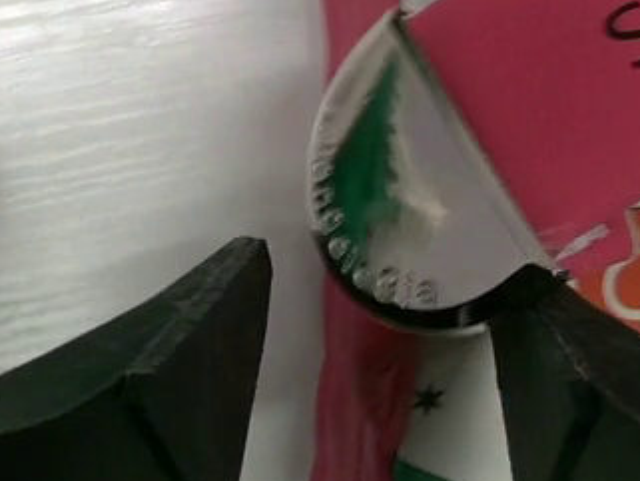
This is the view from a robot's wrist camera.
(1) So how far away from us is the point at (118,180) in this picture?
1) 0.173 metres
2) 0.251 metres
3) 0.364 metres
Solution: 1) 0.173 metres
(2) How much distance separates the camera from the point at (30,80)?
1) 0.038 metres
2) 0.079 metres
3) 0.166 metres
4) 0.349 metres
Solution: 3) 0.166 metres
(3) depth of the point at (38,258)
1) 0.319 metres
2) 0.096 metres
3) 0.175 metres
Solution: 3) 0.175 metres
